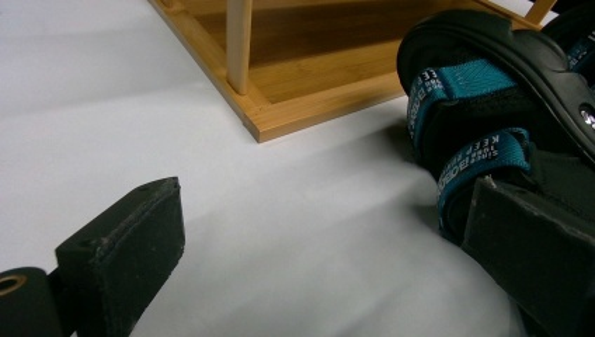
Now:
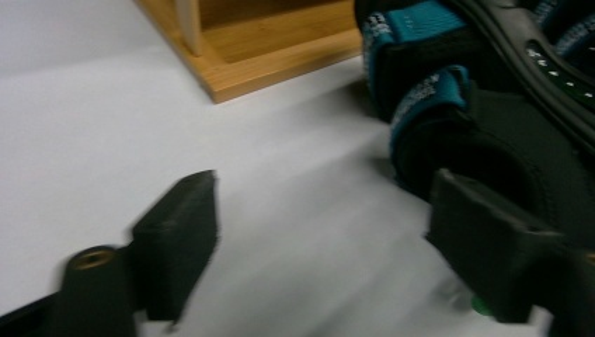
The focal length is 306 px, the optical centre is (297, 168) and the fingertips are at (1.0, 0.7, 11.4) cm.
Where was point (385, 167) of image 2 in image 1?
[428, 216]
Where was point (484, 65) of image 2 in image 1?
[536, 124]
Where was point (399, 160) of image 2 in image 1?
[449, 214]
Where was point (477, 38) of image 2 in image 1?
[529, 98]
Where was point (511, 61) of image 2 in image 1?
[565, 122]
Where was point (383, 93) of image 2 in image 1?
[427, 142]
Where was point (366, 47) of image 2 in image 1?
[417, 99]
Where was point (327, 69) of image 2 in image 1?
[364, 112]
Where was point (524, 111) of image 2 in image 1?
[582, 173]
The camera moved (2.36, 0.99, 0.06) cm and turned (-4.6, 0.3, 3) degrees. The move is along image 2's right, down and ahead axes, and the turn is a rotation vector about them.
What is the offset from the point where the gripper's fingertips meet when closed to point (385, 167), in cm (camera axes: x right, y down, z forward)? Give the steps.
Same point in image 1: (428, 216)
Lens distortion: small
Corrected for the turn = (428, 216) rotated by (4.6, -0.3, -3) degrees = (427, 184)
Shift in x = 427 − 385 = 42 px
Pixels from centre = 427 − 297 = 130 px
Depth = (focal length × move right − pixels from centre × move ahead) / shift = (306 × 2.36 − 130 × 0.06) / 42 = (722.16 − 7.8) / 42 = 714.36 / 42 = 17.0 cm
Right of the camera = (x − centre x) × depth / focal length = (385 − 297) × 17.0 / 306 = 4.9 cm
Down from the camera = (y − centre y) × depth / focal length = (167 − 168) × 17.0 / 306 = -0.1 cm
From the fingertips = (right, down, depth) − fingertips = (4.9, -0.1, 17.0) − (1.0, 0.7, 11.4) = (3.9, -0.8, 5.6) cm
Would closing now pinch that exact spot? no
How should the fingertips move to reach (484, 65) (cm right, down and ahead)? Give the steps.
Same point in image 1: (536, 124)
Lens distortion: small
Corrected for the turn = (536, 124) rotated by (4.6, -0.3, -3) degrees = (534, 86)
Shift in x = 534 − 484 = 50 px
Pixels from centre = 534 − 297 = 237 px
Depth = (focal length × move right − pixels from centre × move ahead) / shift = (306 × 2.36 − 237 × 0.06) / 50 = (722.16 − 14.22) / 50 = 707.94 / 50 = 14.2 cm
Right of the camera ≈ 8.8 cm
Down from the camera ≈ -4.9 cm
From the fingertips = (right, down, depth) − fingertips = (8.8, -4.9, 14.2) − (1.0, 0.7, 11.4) = (7.8, -5.6, 2.8) cm
Would closing now pinch that exact spot? no
